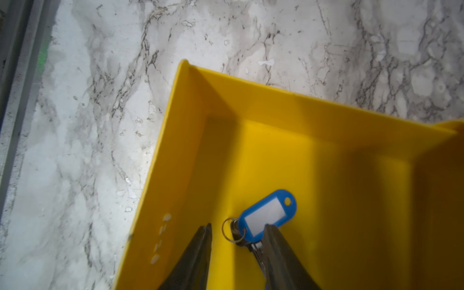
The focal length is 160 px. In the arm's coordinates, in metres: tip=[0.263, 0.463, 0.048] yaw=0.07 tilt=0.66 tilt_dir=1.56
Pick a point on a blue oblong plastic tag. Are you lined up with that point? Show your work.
Blue oblong plastic tag: at (269, 212)
Going straight down, the gripper lands at: (231, 221)
Error right in the picture ≈ 0.029 m
Error up in the picture ≈ 0.007 m
Picture right, in the arm's axes = (cos(yaw), sin(yaw)) = (cos(0.07), sin(0.07)) = (0.998, 0.070)
Picture up, in the arm's axes = (-sin(yaw), cos(yaw)) = (-0.070, 0.998)
Move = error right * picture right + error up * picture up = 0.029 * (0.998, 0.070) + 0.007 * (-0.070, 0.998) = (0.028, 0.009) m
Target = tip + move = (0.263, 0.463) + (0.028, 0.009) = (0.291, 0.472) m
Length of the move = sqrt(0.028^2 + 0.009^2) = 0.029 m
Lined up (within 0.02 m)? 0.029 >= 0.02, so no
